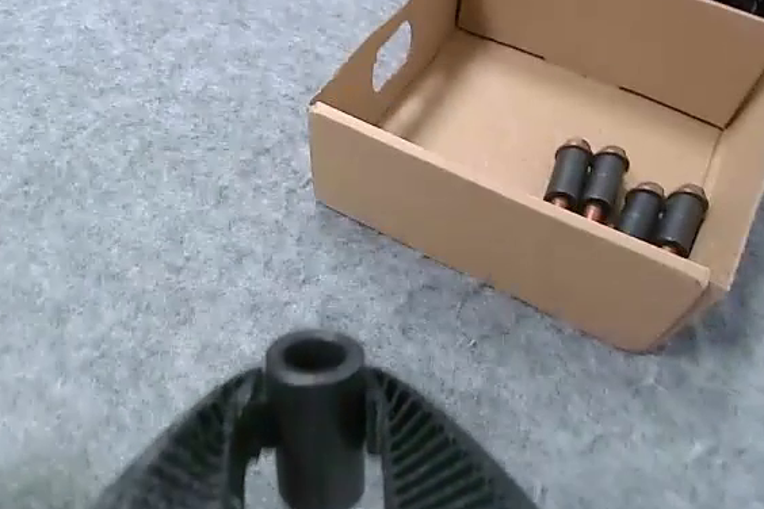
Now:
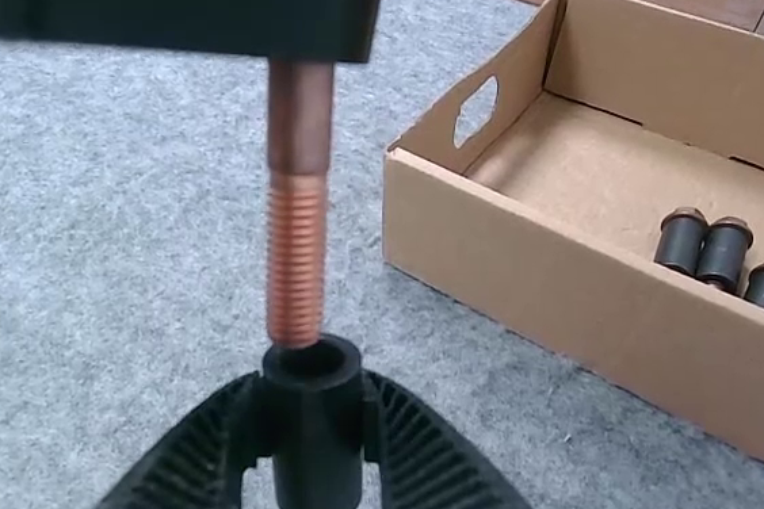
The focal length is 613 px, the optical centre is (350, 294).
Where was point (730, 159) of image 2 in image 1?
[619, 88]
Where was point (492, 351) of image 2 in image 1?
[411, 275]
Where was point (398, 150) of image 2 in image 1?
[319, 104]
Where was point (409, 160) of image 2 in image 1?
[330, 113]
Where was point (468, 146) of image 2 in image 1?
[387, 89]
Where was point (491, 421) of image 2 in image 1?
[410, 333]
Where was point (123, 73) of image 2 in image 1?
[53, 24]
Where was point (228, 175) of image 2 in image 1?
[168, 125]
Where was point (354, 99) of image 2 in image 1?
[281, 43]
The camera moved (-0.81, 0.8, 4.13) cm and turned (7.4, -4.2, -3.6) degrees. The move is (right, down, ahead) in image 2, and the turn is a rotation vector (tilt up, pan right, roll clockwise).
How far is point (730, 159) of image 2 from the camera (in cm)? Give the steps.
In image 1: (619, 88)
Lens distortion: small
Without the rotation = (619, 88) rotated by (-7.4, 4.2, 3.6) degrees = (675, 186)
Disparity in x = 675 − 730 = -55 px
Pixels from centre = 675 − 350 = 325 px
Depth = (focal length × move right − pixels from centre × move ahead) / disparity = (613 × (-0.81) − 325 × 4.13) / (-55) = (-496.53 − 1342.25) / (-55) = -1838.78 / (-55) = 33.4 cm
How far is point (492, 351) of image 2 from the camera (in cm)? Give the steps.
In image 1: (411, 275)
Lens distortion: small
Without the rotation = (411, 275) rotated by (-7.4, 4.2, 3.6) degrees = (456, 360)
Disparity in x = 456 − 492 = -36 px
Pixels from centre = 456 − 350 = 106 px
Depth = (focal length × move right − pixels from centre × move ahead) / disparity = (613 × (-0.81) − 106 × 4.13) / (-36) = (-496.53 − 437.78) / (-36) = -934.31 / (-36) = 26.0 cm
